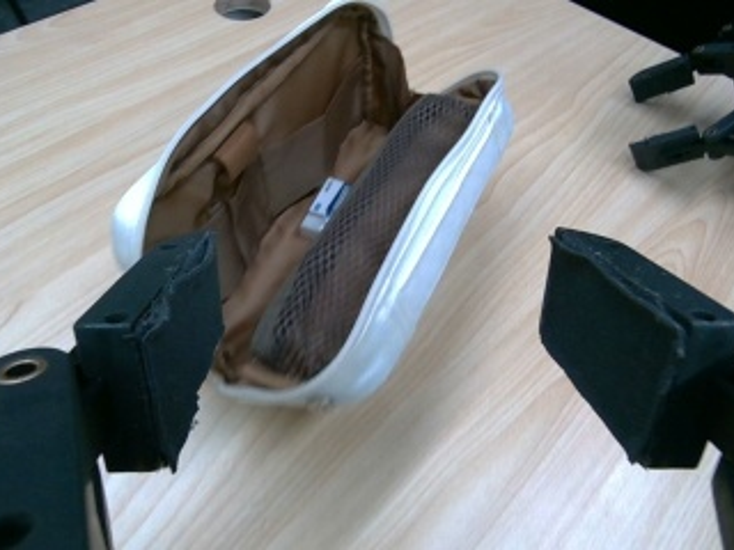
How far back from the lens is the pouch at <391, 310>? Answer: The pouch at <391, 310> sits about 18.4 cm away.
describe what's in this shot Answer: An open white case with a brown lining and a small white-and-blue item inside sits on a wooden table between two black gripper jaws, with part of another black gripper at the right.
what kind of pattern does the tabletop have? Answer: light wood grain
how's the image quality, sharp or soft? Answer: a bit soft and grainy
